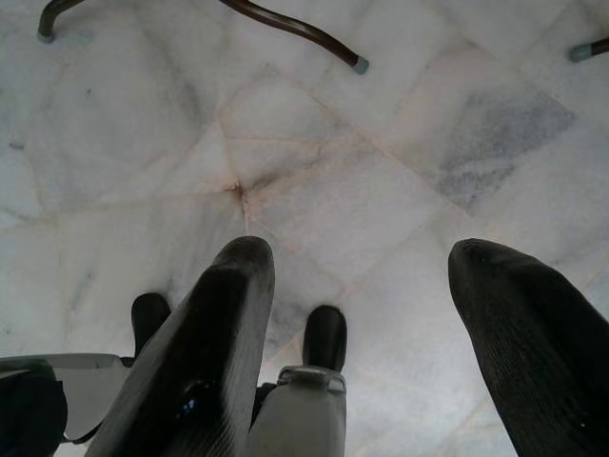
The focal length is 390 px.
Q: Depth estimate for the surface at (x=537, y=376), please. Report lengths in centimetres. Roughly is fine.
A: ~6 centimeters
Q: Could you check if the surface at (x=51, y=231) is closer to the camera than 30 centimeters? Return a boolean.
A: false
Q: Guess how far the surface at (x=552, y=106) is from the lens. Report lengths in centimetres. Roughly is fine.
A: ~67 centimeters
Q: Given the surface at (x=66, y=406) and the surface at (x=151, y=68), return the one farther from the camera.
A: the surface at (x=151, y=68)
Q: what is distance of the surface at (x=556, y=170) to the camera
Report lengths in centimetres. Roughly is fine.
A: ~65 centimeters
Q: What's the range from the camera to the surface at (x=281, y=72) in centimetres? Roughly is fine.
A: ~72 centimeters
